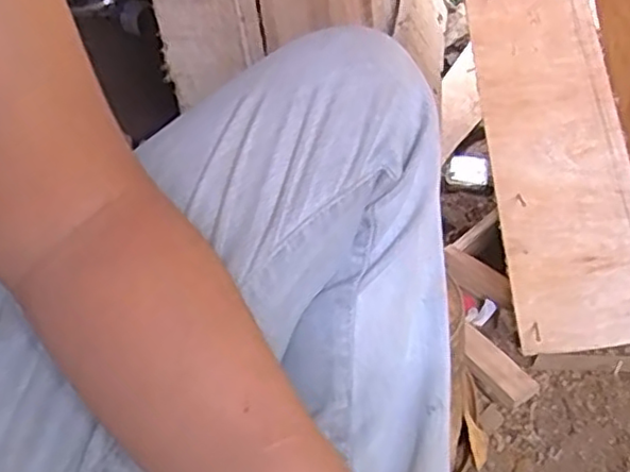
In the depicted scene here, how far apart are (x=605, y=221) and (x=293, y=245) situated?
42.8 centimetres

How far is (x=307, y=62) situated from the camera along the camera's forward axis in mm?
398

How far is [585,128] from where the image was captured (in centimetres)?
63.0

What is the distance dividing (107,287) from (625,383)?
0.604 m

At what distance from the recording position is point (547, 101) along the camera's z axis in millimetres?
632

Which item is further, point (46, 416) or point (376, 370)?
point (376, 370)

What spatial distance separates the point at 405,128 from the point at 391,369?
0.481 ft

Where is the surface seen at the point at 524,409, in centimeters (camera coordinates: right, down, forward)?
(21.7, 18.1, 68.3)

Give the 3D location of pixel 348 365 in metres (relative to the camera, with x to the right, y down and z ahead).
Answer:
(0.021, 0.075, 0.402)

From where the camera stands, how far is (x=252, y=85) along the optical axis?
395mm

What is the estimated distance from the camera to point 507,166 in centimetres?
66.2

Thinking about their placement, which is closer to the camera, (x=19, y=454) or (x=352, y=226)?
(x=19, y=454)

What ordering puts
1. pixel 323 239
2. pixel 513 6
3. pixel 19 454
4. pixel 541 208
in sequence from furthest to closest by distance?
pixel 541 208, pixel 513 6, pixel 323 239, pixel 19 454

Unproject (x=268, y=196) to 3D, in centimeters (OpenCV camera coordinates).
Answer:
(-2.2, -2.1, 36.5)

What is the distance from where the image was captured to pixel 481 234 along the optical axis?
0.890 meters

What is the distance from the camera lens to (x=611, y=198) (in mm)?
653

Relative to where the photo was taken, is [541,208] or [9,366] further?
[541,208]

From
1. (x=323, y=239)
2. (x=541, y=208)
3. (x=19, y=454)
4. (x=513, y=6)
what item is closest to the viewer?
(x=19, y=454)

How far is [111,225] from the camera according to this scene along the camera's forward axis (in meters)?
0.290

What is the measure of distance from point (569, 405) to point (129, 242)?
1.785ft

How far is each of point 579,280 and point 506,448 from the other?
0.196 m

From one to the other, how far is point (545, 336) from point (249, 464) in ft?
1.813

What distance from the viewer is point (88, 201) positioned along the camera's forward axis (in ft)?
0.942
